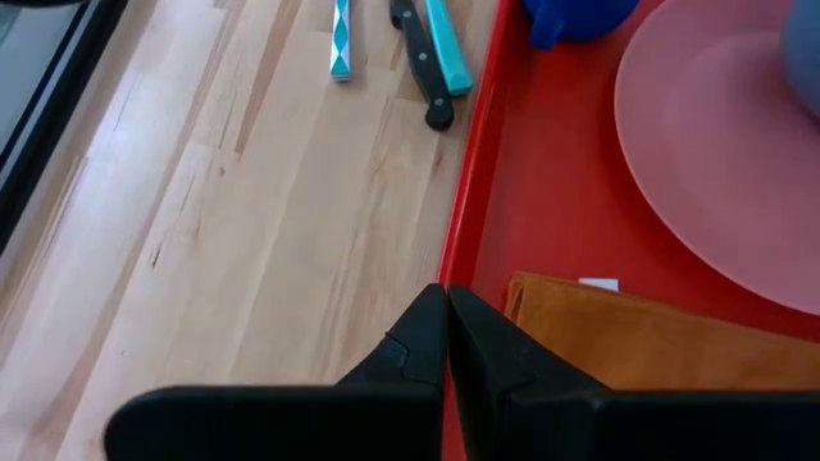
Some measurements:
**Swinging the camera right or left: which one points it more at the plate at (719, 133)?**
right

**After a pan to centre the plate at (719, 133) that goes twice as far as needed, on which side of centre does the plate at (719, 133) end up, right or left?**
left

**If an object at the centre and the blue mug at (584, 21) were listed from right to left, would the blue mug at (584, 21) be listed before or after the centre object?**
before

**A card covers exactly one half of the image, left or right. Which half must it be if the blue mug at (584, 21) is showing?**
left

